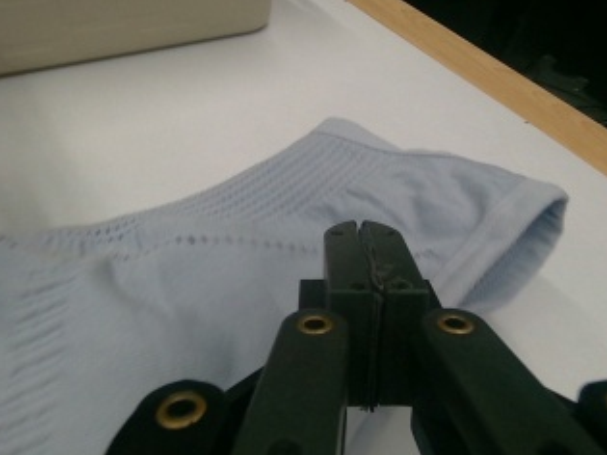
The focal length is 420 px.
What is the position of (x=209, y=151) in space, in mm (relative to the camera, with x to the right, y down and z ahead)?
(-51, -41, 231)

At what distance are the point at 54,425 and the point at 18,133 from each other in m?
0.19

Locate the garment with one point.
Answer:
[205, 259]

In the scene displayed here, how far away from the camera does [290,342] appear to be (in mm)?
65

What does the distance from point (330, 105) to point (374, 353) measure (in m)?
0.22

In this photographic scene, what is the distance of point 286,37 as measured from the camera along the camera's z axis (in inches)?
12.70

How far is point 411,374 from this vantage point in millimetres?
73

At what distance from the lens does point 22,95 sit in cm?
24.1

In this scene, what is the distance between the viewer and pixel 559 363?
17.2 cm

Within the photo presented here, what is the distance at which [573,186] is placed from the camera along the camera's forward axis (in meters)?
0.25

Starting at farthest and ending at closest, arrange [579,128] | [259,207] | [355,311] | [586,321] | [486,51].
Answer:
[486,51] → [579,128] → [586,321] → [259,207] → [355,311]

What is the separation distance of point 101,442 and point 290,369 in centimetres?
4.9

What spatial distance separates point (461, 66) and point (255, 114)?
217 millimetres

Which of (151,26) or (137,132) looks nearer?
(137,132)

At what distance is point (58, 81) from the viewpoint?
25.3 cm

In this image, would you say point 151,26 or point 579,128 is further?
point 579,128

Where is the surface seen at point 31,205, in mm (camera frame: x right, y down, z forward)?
(-122, -10, 194)

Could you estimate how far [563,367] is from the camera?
0.17 m
